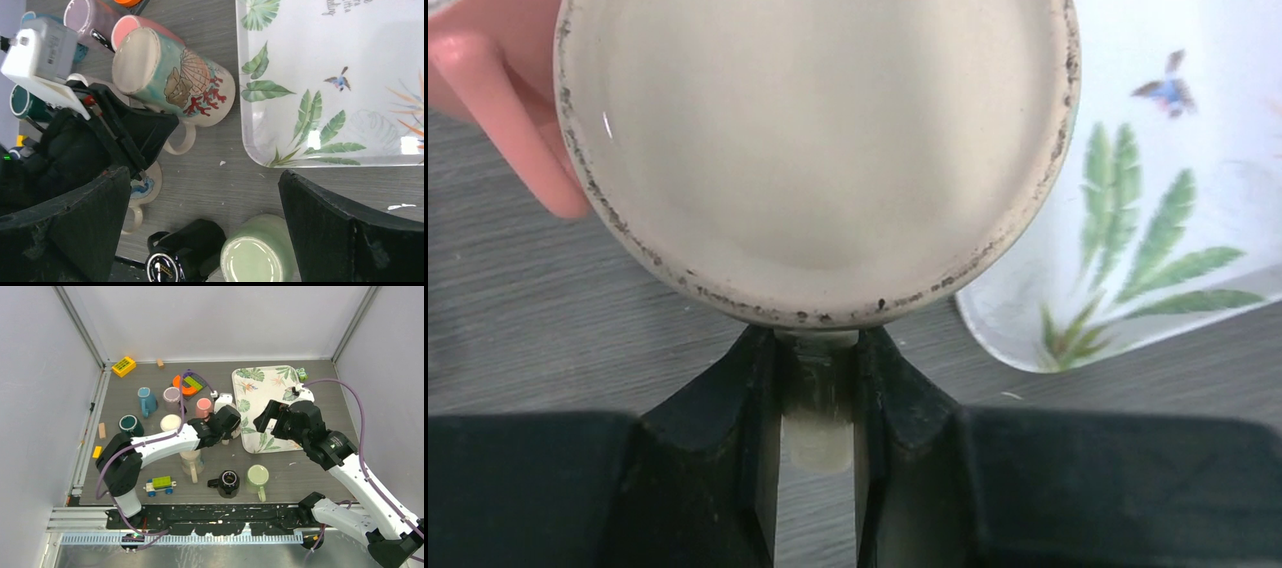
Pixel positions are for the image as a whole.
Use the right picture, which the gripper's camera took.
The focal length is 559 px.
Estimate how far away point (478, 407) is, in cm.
23.6
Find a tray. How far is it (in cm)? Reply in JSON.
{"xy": [1181, 28], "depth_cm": 25.9}
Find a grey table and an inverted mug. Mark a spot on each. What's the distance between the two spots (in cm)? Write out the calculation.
Grey table: at (508, 324), depth ≈ 23.5 cm
Inverted mug: at (811, 118), depth ≈ 7.5 cm
Difference across the image ≈ 14.0 cm
Depth difference = 23.5 - 7.5 = 16.0 cm
Straight-line distance = √(difference across the image² + depth difference²) = √(14.0² + 16.0²) = 21.3 cm
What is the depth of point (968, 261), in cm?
7.6
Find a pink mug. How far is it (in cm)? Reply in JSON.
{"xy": [445, 41], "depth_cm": 13.8}
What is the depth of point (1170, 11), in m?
0.258
